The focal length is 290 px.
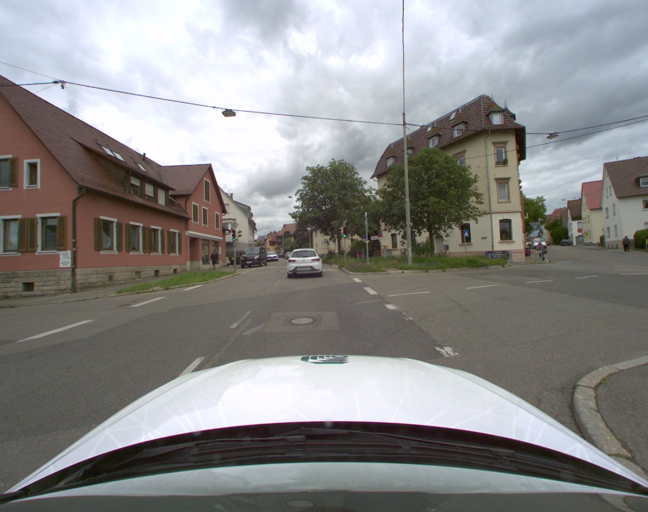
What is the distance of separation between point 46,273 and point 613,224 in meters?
60.6

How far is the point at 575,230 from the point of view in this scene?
73.7 metres

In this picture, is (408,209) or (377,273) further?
(408,209)

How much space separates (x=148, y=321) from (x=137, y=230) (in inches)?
509

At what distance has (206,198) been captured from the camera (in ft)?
85.1

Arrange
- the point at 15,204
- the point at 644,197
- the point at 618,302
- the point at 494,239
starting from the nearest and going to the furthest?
the point at 618,302 < the point at 15,204 < the point at 494,239 < the point at 644,197

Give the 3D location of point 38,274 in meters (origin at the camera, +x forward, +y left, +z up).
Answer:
(12.53, 12.46, -0.79)

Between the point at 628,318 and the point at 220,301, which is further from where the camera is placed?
the point at 220,301

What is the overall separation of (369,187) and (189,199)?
17136 millimetres

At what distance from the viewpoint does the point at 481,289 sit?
917cm

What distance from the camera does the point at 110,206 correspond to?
14.5m

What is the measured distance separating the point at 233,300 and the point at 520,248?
26335 millimetres

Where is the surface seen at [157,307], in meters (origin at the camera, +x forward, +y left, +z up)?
(8.00, 4.60, -1.40)

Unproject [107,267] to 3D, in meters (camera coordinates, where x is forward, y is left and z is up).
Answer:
(14.19, 10.70, -0.52)

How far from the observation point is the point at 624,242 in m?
32.6

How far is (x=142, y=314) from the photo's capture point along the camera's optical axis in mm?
7215

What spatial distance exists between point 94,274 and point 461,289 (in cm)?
1550

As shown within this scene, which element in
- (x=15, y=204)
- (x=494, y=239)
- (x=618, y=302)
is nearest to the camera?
(x=618, y=302)

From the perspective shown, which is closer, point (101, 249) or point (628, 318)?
point (628, 318)

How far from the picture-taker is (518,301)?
7096 millimetres

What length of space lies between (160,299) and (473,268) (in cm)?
1565

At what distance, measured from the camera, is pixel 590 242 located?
54.7 meters

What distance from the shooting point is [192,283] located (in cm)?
1337
